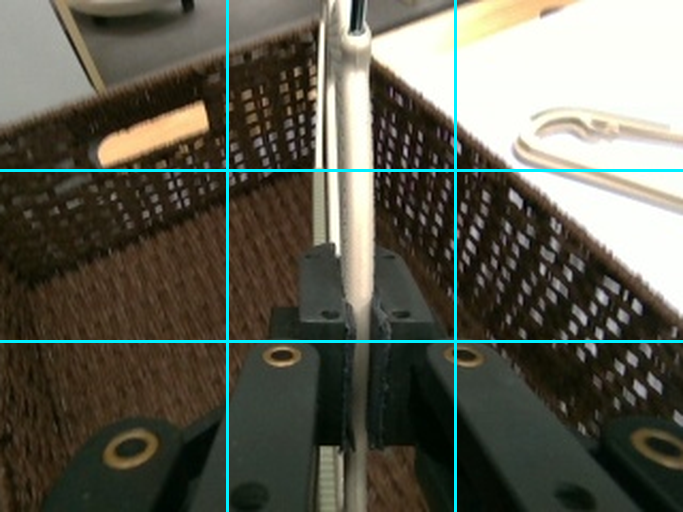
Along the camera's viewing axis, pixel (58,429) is 25.4 cm out.
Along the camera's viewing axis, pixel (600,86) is 46.3 cm out.
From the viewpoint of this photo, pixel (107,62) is 151.7 cm away.
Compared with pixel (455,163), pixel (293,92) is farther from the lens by 8.2 cm.
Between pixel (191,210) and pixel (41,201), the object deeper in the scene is pixel (191,210).
